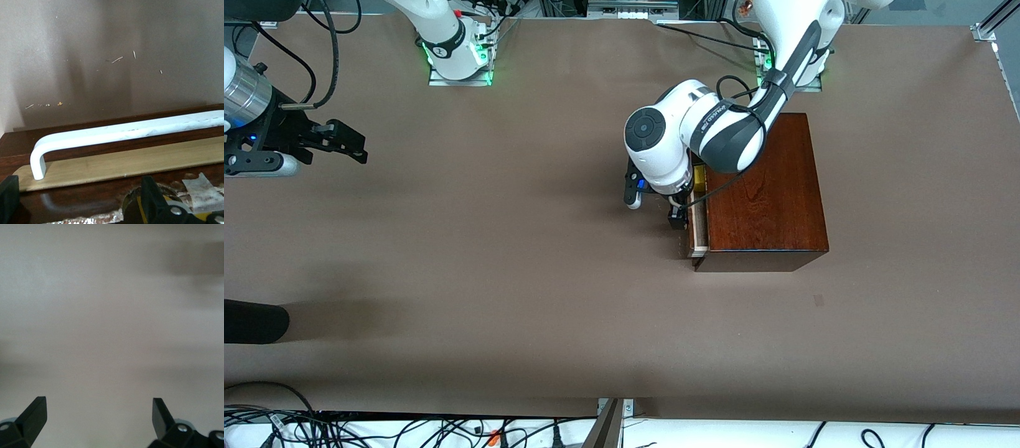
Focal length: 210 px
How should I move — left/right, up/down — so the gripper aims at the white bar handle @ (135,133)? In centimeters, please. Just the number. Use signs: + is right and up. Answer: 4, 4
